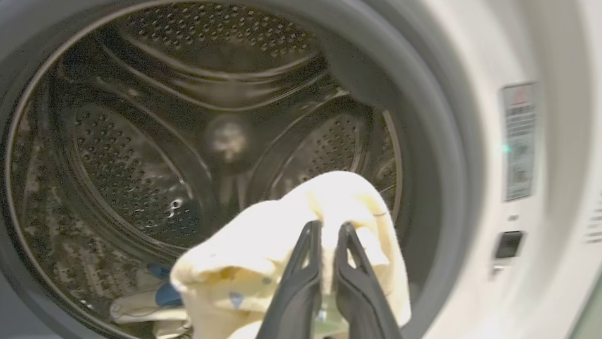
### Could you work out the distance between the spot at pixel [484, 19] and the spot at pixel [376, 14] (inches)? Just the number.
2.5

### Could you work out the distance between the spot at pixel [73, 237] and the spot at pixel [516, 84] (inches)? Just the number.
13.7

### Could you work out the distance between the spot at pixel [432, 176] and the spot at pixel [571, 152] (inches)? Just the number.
3.7

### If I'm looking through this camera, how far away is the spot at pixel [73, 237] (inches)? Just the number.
10.3

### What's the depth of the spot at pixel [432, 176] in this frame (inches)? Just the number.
7.5

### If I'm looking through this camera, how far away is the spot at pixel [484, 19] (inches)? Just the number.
6.4

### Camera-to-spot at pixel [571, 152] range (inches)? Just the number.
7.1

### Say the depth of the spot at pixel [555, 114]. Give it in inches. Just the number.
6.9

